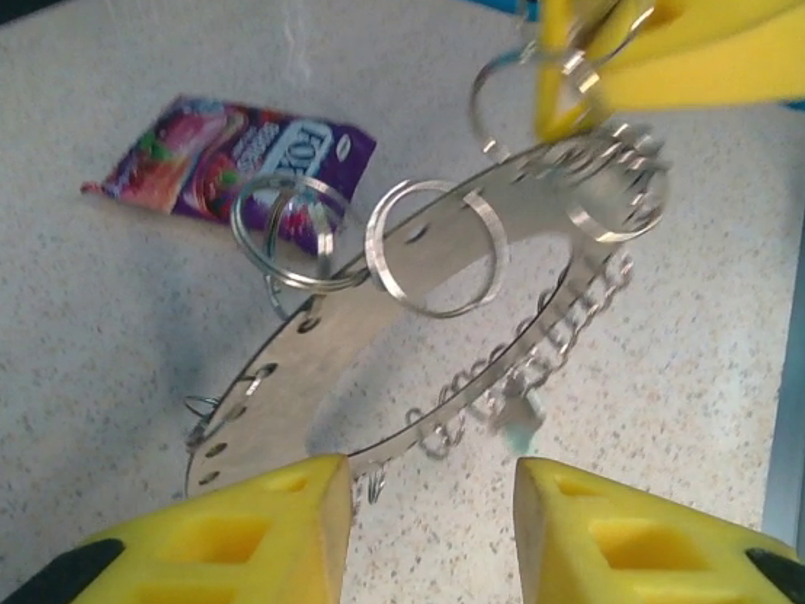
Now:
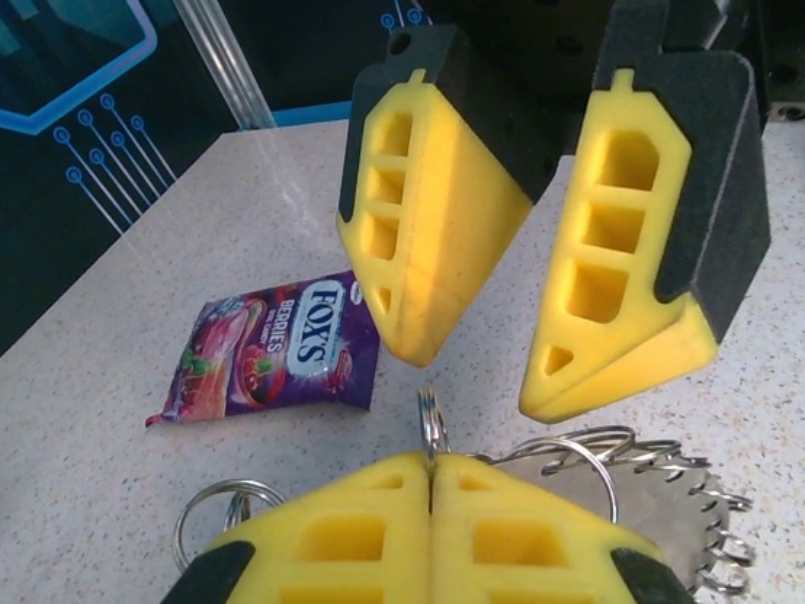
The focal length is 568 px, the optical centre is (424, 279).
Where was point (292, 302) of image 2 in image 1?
[276, 129]
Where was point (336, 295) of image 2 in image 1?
[323, 140]
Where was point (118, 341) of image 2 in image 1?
[69, 95]
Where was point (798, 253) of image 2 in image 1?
[757, 279]
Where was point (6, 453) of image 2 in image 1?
out of view
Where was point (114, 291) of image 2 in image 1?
[78, 41]
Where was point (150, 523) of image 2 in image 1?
[58, 286]
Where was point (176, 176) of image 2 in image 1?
out of view
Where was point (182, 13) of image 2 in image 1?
out of view
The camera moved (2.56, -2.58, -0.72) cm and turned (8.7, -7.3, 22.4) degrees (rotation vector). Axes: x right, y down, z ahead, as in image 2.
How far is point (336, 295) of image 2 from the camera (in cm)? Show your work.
Match in image 1: (323, 140)
Lens distortion: small
Corrected for the turn = (323, 140) rotated by (-8.7, 7.3, -22.4) degrees = (369, 262)
Shift in x = 369 - 336 = 33 px
Pixels from centre = 369 - 424 = -55 px
Depth = (focal length × move right - pixels from centre × move ahead) / shift = (568 × 2.56 - (-55) × (-0.72)) / 33 = (1454.08 - 39.6) / 33 = 1414.48 / 33 = 42.9 cm
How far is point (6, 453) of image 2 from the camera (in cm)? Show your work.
Match in image 1: out of view, so can't triangulate
Estimated depth ≈ 44.3 cm
